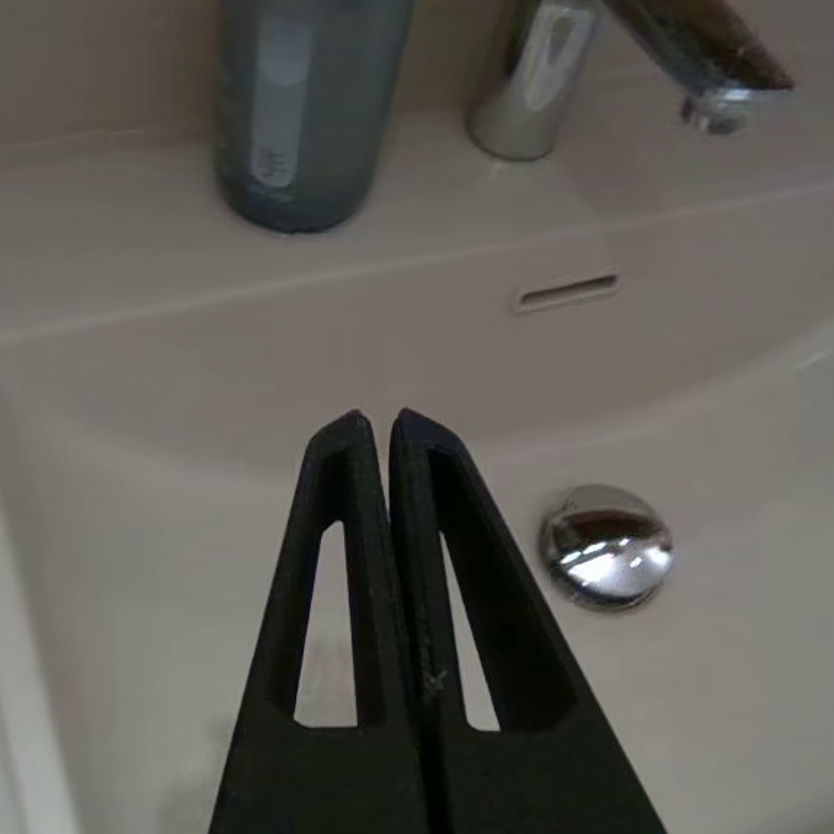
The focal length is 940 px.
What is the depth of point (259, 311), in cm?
42.8
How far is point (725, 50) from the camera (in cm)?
33.3
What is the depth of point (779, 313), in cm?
53.0
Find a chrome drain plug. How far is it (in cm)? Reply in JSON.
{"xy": [605, 544], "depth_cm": 48.1}
